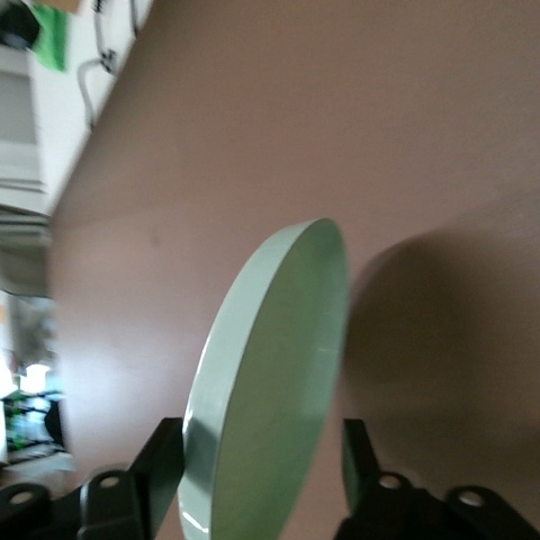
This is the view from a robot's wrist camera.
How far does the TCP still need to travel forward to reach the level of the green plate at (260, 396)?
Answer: 2.4cm
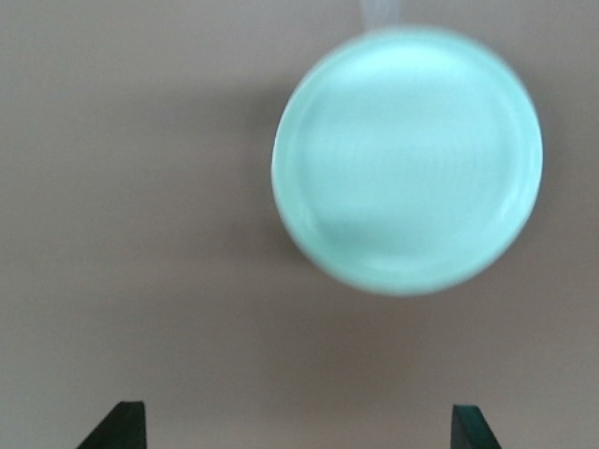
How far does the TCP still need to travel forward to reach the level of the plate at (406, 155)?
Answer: 20.9cm
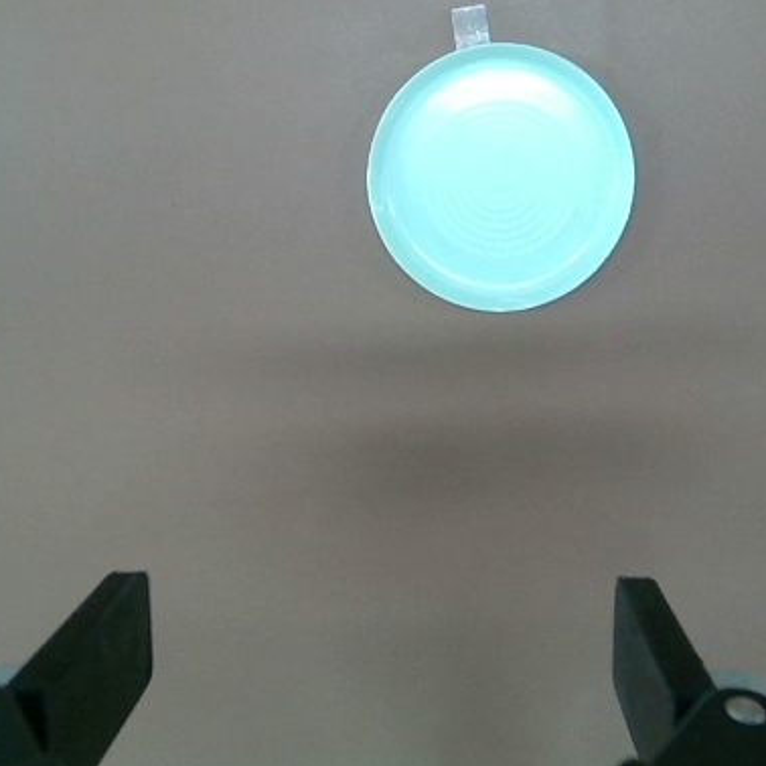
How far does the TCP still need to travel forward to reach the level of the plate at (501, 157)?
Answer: 39.8cm
